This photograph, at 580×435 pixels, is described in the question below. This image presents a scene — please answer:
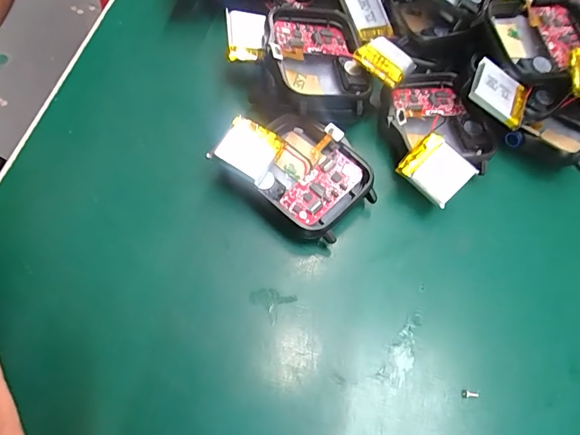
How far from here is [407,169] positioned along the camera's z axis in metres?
0.140

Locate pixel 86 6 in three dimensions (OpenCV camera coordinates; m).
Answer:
(-0.591, -0.611, 1.166)

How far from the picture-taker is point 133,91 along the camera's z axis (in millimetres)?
167

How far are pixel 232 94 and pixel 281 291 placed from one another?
86 millimetres

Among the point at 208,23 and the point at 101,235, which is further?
the point at 208,23

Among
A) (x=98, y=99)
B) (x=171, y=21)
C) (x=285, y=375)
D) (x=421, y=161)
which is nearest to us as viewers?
(x=285, y=375)

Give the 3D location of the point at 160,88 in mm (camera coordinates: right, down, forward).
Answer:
(-55, -54, 169)

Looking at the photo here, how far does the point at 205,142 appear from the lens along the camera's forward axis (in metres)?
0.155

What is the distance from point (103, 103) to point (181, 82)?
0.032 meters

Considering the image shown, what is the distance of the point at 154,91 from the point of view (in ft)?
0.553

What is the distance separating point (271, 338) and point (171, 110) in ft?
0.326

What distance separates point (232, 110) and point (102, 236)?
7.0 cm

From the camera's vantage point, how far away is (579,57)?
0.143 m

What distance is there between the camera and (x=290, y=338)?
0.124 metres

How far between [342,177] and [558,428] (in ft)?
0.328

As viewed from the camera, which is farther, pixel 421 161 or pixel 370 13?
pixel 370 13

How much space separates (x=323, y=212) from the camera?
0.451 feet

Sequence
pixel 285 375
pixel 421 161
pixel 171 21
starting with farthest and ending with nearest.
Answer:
pixel 171 21, pixel 421 161, pixel 285 375

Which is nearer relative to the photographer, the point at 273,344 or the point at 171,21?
the point at 273,344

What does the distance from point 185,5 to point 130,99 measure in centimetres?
5.6

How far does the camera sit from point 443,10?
0.165 meters

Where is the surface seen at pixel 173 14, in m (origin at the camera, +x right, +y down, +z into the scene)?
(-0.053, -0.093, 0.184)

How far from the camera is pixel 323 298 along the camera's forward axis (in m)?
0.131
